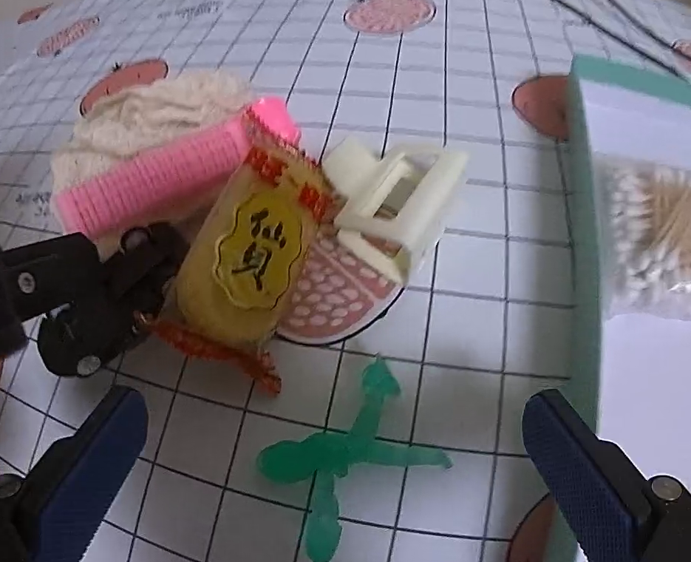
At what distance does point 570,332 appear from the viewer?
15.8 centimetres

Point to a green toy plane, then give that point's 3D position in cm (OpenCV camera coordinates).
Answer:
(346, 457), at (0.1, 5.9, 14.4)

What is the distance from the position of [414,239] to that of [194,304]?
0.074 meters

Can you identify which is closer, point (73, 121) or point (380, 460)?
point (380, 460)

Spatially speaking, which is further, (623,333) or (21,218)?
(21,218)

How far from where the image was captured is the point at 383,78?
0.800 feet

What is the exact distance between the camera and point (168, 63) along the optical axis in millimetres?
281

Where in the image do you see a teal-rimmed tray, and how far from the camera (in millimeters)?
(582, 252), 159 millimeters

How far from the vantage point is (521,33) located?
0.859ft

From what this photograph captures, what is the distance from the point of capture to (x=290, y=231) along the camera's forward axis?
159 mm

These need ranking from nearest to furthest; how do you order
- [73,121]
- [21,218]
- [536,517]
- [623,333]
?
[536,517]
[623,333]
[21,218]
[73,121]

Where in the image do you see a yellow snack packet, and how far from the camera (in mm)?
[250, 252], 146 mm

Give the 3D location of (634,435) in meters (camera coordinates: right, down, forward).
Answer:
(0.103, 0.056, 0.131)

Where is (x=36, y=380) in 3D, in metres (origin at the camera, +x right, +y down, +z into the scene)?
(-0.137, 0.046, 0.166)

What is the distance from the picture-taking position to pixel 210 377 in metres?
0.162

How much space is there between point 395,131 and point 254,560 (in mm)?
198

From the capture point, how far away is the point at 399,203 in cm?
16.5

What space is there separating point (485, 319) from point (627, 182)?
84 millimetres

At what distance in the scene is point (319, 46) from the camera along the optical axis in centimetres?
26.8

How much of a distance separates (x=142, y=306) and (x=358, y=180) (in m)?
0.094
